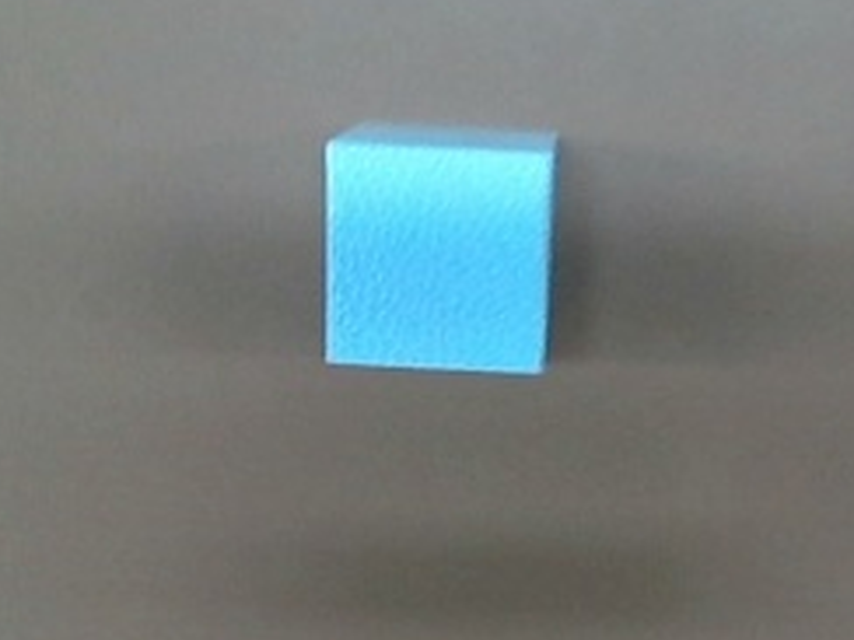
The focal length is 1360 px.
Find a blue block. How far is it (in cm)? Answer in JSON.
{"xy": [439, 211], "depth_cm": 36.8}
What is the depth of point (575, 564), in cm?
46.3
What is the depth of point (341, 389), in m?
0.443
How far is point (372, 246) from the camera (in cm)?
37.0
